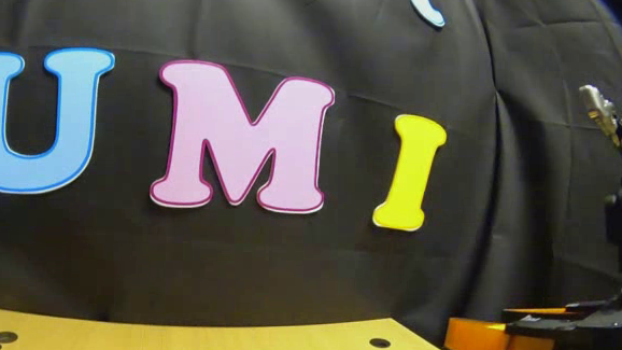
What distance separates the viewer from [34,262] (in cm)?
49.2

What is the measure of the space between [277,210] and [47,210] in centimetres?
44.9

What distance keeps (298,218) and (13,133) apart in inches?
23.14

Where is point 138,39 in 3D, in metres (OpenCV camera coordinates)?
(-0.287, -0.301, 0.542)

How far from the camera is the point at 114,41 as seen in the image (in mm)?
523

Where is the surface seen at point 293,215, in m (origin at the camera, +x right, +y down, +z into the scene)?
(-0.035, 0.093, 0.698)

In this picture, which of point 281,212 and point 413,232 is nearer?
point 281,212

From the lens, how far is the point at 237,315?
68.4cm

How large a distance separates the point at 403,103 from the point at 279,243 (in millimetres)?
458

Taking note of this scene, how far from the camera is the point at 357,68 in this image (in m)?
0.721

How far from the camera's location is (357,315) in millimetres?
818

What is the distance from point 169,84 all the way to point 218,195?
0.830 ft

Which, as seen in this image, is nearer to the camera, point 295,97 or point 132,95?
point 132,95

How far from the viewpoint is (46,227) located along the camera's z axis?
19.44 inches

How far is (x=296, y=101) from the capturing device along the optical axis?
672 millimetres

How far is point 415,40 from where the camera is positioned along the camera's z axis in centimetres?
78.8

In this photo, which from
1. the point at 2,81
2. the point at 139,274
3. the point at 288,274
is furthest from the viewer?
the point at 288,274

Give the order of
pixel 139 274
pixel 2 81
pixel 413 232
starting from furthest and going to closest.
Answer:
pixel 413 232 → pixel 139 274 → pixel 2 81

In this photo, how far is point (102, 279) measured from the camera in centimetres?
56.0

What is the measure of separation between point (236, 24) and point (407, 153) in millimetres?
476

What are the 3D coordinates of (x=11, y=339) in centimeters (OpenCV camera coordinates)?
(-53.6, 35.4, 38.9)

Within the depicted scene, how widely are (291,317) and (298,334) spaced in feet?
0.164

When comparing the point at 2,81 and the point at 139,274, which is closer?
the point at 2,81
